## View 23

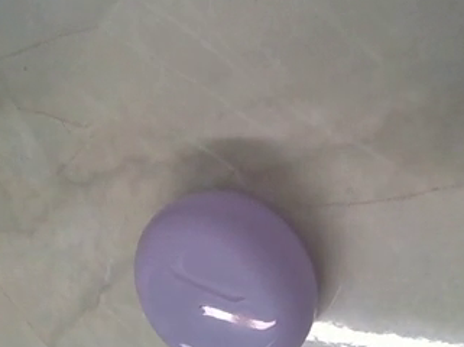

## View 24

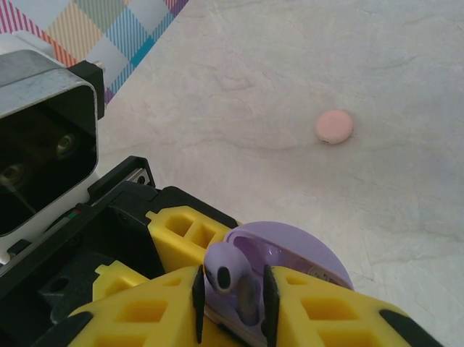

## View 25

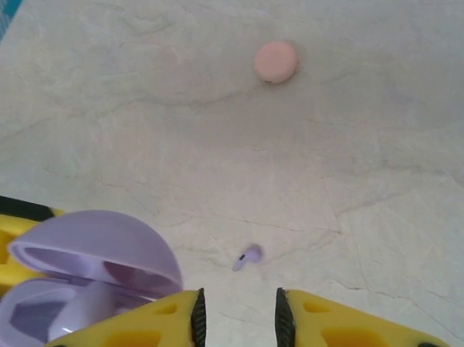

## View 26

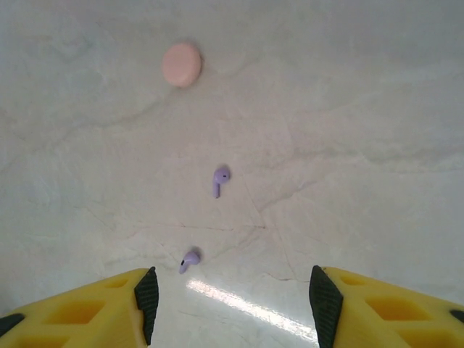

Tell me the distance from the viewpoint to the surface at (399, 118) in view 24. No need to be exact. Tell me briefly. The depth is 38 cm.
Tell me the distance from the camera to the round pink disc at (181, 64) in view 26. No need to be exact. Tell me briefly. It's about 32 cm away.
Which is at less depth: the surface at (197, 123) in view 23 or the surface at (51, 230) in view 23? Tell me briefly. The surface at (197, 123) in view 23, it seems.
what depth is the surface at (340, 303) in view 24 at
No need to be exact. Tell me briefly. Maybe 7 cm.
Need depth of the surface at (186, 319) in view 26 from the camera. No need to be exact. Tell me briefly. I'd say 32 cm.
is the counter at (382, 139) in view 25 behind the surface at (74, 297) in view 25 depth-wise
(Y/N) Y
